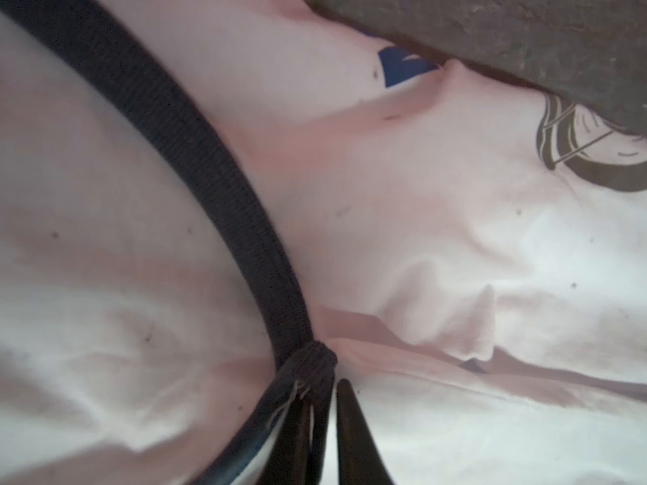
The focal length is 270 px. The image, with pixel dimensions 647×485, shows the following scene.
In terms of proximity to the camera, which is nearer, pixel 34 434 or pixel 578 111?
pixel 34 434

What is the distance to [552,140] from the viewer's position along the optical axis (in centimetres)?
10.8

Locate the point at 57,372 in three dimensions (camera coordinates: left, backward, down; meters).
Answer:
(0.084, -0.086, 0.038)

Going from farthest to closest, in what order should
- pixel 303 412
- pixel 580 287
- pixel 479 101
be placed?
pixel 580 287
pixel 479 101
pixel 303 412

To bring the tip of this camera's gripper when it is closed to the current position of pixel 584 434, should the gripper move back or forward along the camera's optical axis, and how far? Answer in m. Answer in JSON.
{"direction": "forward", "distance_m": 0.027}

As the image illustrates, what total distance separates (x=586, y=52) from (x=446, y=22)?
7.9 cm

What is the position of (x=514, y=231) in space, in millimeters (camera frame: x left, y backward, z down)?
(-73, -104, -4)

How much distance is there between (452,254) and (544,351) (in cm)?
6.6

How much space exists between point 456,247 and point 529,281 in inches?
1.63

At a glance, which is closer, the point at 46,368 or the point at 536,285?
the point at 46,368

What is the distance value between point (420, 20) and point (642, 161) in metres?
0.113

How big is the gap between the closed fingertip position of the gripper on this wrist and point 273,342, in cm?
2.5

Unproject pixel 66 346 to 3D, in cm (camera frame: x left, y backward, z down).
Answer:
(8.1, -8.6, 3.1)

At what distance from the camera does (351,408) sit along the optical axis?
0.079 meters

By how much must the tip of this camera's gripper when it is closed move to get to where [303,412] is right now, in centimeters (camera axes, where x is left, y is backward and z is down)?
(0.5, 1.6, -0.5)

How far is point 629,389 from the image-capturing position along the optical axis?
0.128 metres

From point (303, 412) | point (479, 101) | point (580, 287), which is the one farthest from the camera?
point (580, 287)

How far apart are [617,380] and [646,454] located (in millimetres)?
37

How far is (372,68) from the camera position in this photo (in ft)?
0.296

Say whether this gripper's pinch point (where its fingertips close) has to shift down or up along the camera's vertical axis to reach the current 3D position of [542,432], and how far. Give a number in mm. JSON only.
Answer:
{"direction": "down", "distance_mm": 26}

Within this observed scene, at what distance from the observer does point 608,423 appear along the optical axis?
121mm

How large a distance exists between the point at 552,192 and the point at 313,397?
11.3 cm

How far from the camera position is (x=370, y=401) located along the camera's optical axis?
0.106 m

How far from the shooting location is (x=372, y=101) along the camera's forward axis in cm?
9.2

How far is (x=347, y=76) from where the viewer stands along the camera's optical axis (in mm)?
89

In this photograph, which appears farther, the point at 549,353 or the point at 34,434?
the point at 549,353

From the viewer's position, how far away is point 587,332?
12.3 cm
